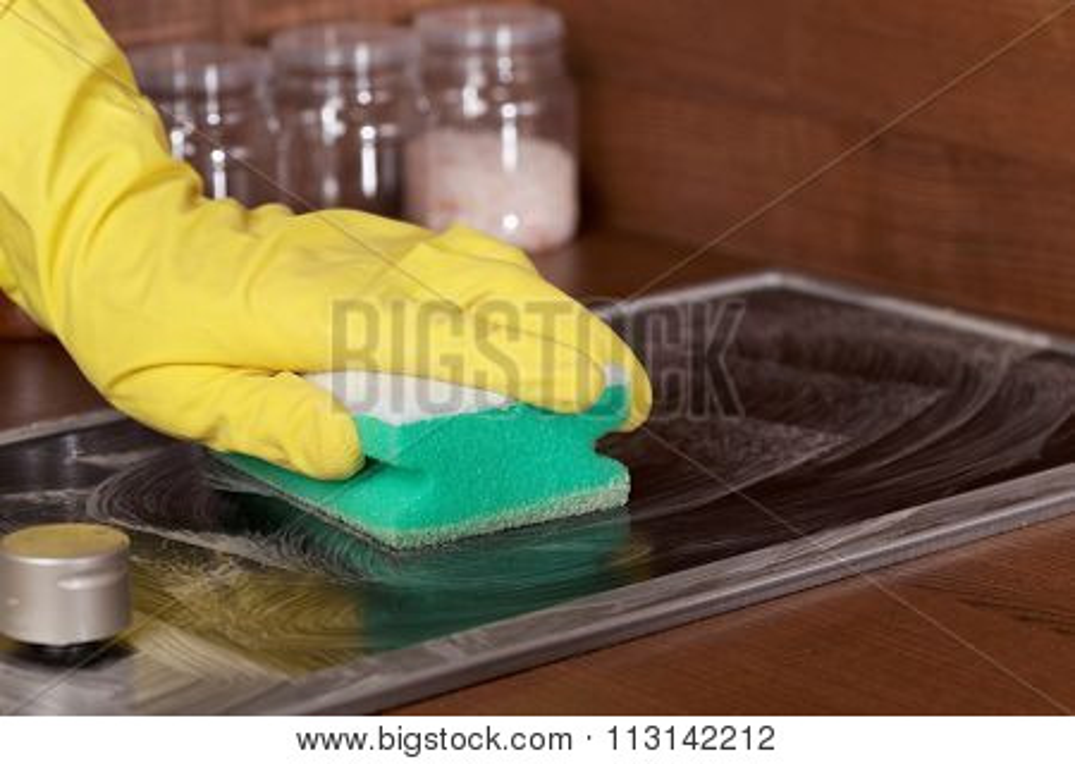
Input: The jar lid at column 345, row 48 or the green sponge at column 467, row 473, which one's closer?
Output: The green sponge.
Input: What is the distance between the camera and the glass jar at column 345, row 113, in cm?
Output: About 161.4 centimetres.
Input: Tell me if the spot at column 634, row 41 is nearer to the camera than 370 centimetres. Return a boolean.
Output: True
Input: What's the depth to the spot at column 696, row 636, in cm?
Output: About 121.6 centimetres.
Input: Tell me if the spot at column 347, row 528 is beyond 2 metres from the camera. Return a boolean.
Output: False
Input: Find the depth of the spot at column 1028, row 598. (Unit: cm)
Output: About 124.1 centimetres.
